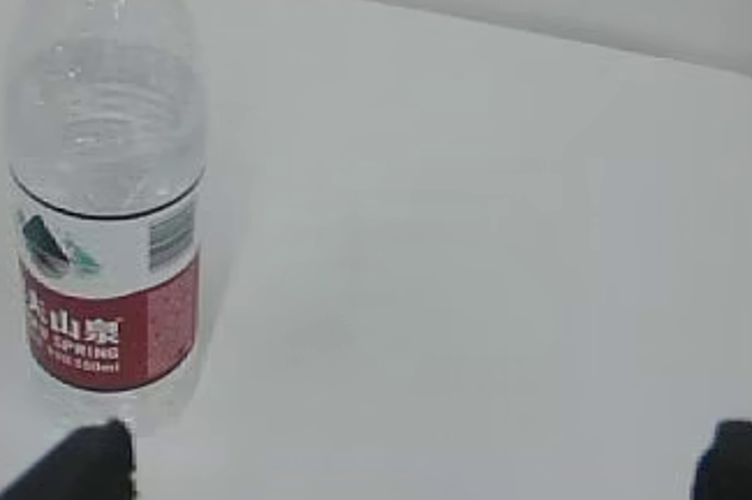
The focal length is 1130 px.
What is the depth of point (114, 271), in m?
0.38
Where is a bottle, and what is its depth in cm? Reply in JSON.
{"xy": [107, 112], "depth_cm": 34.3}
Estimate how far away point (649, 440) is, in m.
0.49
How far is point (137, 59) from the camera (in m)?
0.34
